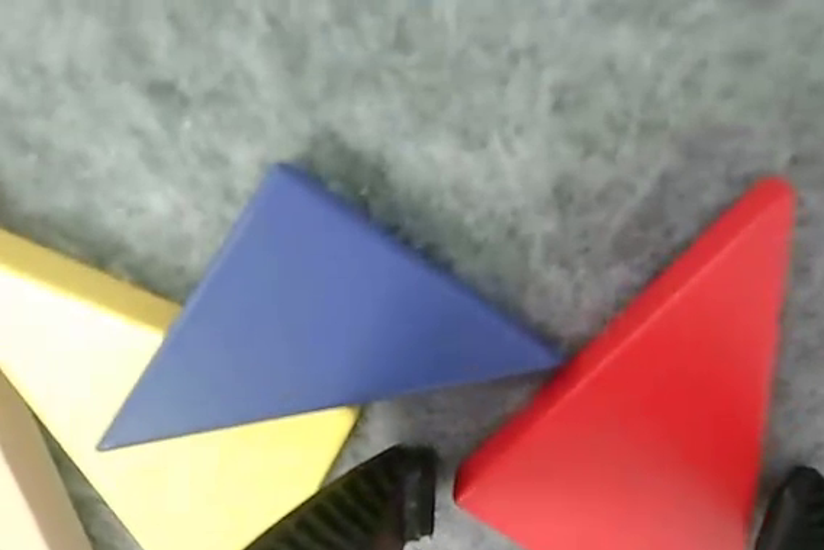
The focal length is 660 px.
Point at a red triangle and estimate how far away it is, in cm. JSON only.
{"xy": [624, 475], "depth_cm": 11.3}
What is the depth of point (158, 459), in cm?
11.7
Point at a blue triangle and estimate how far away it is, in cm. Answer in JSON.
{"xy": [314, 312], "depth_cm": 9.7}
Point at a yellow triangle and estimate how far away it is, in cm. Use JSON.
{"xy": [195, 497], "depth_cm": 12.1}
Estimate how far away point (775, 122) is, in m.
0.087
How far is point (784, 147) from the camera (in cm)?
8.8
